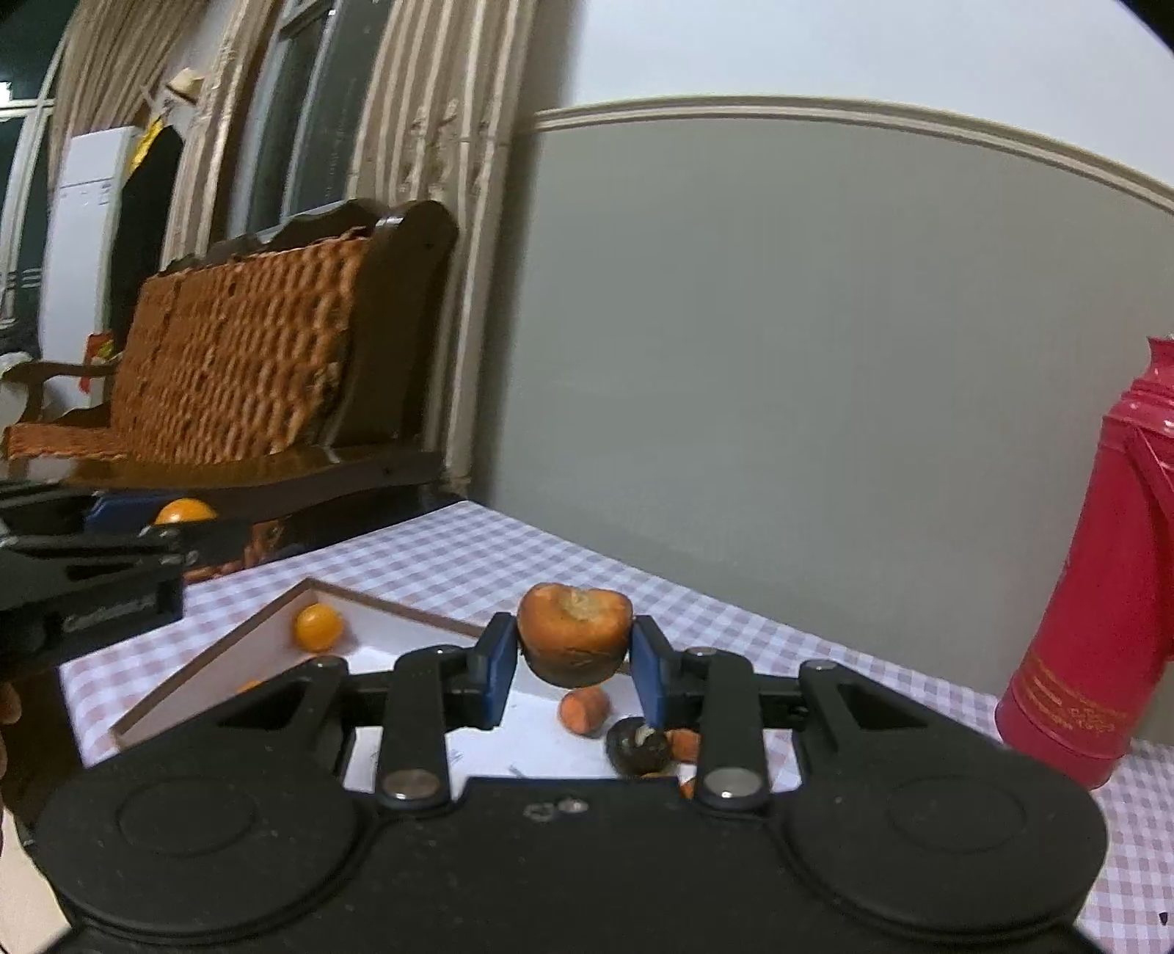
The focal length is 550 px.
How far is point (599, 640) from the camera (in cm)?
13.5
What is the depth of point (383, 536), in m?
0.596
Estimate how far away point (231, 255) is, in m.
0.972
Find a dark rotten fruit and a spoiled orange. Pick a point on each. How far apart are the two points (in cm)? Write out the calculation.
Dark rotten fruit: pixel (638, 744), depth ~ 30.0 cm
Spoiled orange: pixel (574, 638), depth ~ 13.5 cm
Gap across the image ~ 11.8 cm
Depth gap = 30.0 - 13.5 = 16.5 cm
Total distance = sqrt(gap across the image**2 + depth gap**2) = sqrt(11.8**2 + 16.5**2) = 20.3 cm
